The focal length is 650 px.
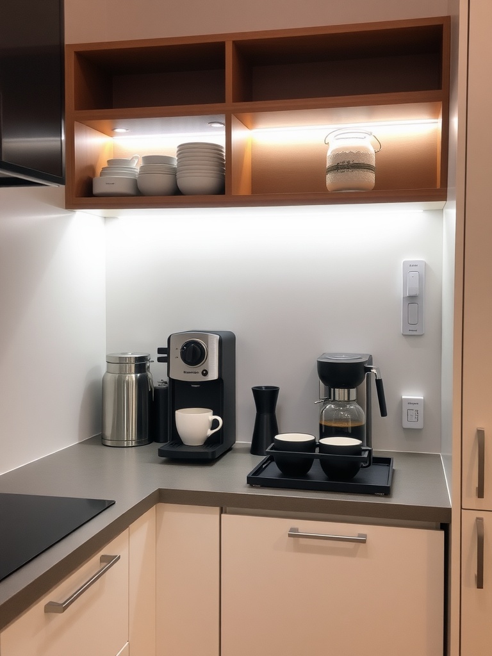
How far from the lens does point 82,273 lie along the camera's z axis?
2.16 m

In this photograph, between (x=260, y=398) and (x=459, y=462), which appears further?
(x=260, y=398)

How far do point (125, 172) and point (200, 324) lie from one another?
1.86 ft

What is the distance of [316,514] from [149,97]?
4.87 feet

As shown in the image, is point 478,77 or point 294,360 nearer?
point 478,77

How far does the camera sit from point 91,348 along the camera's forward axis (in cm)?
223

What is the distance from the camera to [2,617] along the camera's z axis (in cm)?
102

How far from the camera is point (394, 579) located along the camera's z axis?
4.98 feet

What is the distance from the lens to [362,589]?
5.02ft

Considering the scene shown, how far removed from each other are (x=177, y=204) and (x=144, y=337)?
1.80 feet

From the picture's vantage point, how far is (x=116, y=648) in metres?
1.43

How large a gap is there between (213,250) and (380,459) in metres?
0.89

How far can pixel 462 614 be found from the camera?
4.78 ft

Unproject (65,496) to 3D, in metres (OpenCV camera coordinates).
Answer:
(-0.43, 0.41, 1.56)

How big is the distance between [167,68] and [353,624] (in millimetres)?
1766

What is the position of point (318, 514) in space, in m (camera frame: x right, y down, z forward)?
(0.18, 0.46, 1.61)

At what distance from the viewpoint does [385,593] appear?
4.99ft

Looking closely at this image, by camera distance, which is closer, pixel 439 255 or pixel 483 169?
pixel 483 169

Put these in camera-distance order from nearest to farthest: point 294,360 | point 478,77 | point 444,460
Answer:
point 478,77 → point 444,460 → point 294,360

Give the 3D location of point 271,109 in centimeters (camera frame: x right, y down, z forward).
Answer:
(8, -64, 189)

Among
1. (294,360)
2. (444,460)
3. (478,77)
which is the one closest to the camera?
(478,77)

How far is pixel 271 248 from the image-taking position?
218cm

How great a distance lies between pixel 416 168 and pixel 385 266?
0.32m
